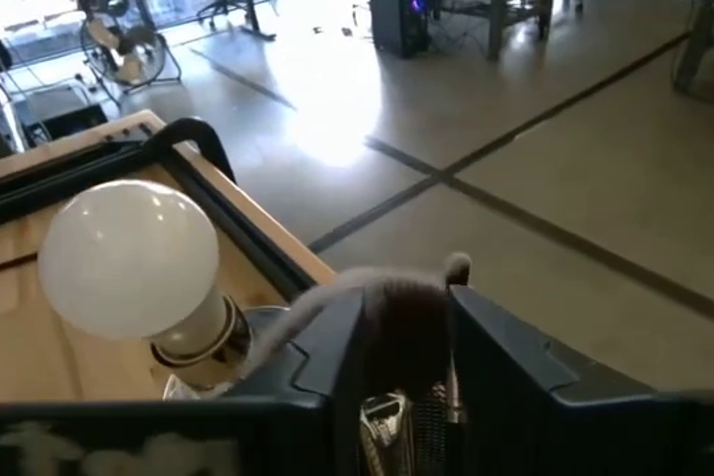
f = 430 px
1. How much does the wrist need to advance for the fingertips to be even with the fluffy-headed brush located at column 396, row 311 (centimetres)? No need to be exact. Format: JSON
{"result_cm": 1}
